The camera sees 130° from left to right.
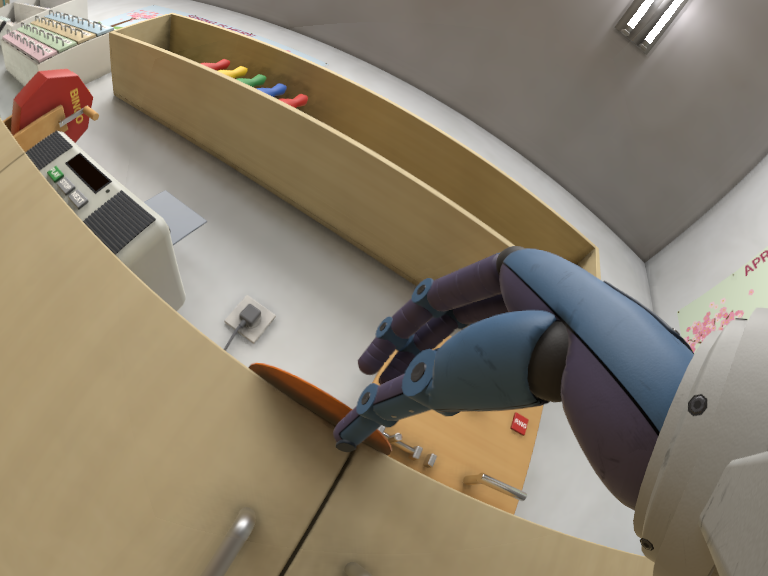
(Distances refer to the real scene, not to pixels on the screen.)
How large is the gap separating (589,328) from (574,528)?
102.5cm

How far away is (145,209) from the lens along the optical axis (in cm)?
35.7

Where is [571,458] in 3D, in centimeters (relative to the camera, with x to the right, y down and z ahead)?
(54.7, 49.7, 79.6)

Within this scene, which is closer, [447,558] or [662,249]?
[447,558]

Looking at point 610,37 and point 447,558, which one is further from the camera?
point 610,37

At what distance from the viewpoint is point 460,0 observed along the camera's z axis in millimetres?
1215

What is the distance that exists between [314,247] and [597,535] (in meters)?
1.195

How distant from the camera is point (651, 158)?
1300 mm

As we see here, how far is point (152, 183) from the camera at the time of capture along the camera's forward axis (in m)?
0.771

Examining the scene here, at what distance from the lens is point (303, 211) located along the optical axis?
90.0 cm

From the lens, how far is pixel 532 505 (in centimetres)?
68.5

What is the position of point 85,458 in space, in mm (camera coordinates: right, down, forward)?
(-180, 103, 129)

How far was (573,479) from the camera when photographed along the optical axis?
761mm

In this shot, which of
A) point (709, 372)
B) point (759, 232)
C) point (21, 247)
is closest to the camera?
point (709, 372)

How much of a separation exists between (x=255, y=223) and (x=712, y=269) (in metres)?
1.979

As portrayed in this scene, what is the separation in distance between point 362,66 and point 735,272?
2186 mm

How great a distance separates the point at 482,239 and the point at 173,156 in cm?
91.9

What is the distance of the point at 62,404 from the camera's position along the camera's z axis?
137 millimetres

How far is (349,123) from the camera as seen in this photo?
3.141 feet

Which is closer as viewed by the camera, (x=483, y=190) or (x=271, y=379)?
(x=271, y=379)

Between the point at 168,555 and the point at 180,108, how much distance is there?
1.104 meters

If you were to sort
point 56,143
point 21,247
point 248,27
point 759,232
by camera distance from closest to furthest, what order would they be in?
point 21,247, point 56,143, point 759,232, point 248,27

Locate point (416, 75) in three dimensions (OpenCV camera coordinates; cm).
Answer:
(18.0, -117.4, 161.3)
